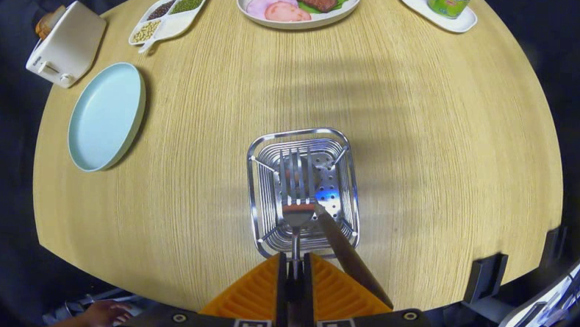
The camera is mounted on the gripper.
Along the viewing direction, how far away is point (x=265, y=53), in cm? Estimated at 30.3 cm.
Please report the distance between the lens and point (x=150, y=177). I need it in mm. I'd estimate 300 mm.
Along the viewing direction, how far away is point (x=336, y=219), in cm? 25.2 cm.
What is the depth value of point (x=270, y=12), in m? Point (x=270, y=12) sits about 0.297 m away.
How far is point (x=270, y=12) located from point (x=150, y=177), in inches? 12.9 in or so.
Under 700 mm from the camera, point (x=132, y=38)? Yes
